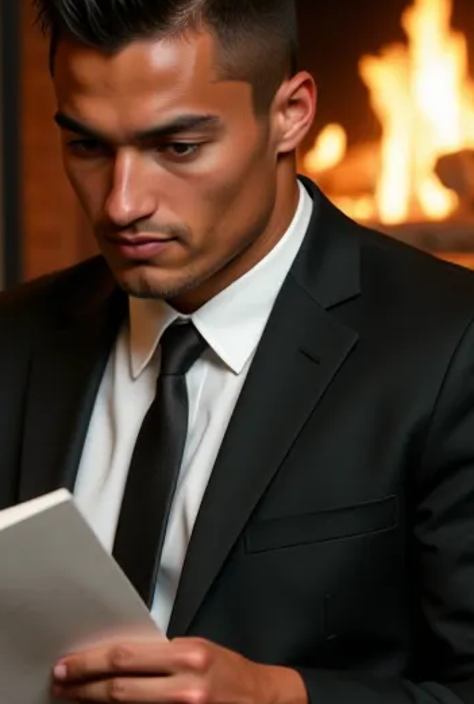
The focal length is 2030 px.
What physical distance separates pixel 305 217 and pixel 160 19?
0.25 meters

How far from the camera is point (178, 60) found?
5.10 ft

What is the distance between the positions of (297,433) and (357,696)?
9.3 inches

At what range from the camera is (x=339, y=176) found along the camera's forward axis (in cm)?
355

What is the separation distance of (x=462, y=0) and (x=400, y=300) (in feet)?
6.39

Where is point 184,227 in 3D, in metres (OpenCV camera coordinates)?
(-0.04, -0.10, 1.58)

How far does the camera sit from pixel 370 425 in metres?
1.57

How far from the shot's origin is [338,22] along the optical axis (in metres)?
3.56

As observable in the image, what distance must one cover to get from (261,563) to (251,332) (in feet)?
0.72

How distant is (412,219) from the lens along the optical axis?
11.4 feet

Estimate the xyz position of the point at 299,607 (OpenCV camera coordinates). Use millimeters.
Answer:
(47, 194, 1536)

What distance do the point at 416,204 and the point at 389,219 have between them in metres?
0.05

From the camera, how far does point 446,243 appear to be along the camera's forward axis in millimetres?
3450

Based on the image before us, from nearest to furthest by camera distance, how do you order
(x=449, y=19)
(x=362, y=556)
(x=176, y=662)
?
(x=176, y=662) < (x=362, y=556) < (x=449, y=19)

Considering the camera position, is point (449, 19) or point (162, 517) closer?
point (162, 517)

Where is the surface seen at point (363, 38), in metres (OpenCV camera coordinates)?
(0.22, -0.54, 3.54)

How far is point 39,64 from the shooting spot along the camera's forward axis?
349cm

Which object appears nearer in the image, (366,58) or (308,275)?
(308,275)

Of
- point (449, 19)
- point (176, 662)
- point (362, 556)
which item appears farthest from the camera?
point (449, 19)

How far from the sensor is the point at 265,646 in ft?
5.03

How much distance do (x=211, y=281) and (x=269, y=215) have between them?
7 cm

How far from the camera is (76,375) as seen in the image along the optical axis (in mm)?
1739

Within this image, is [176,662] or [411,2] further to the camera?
[411,2]
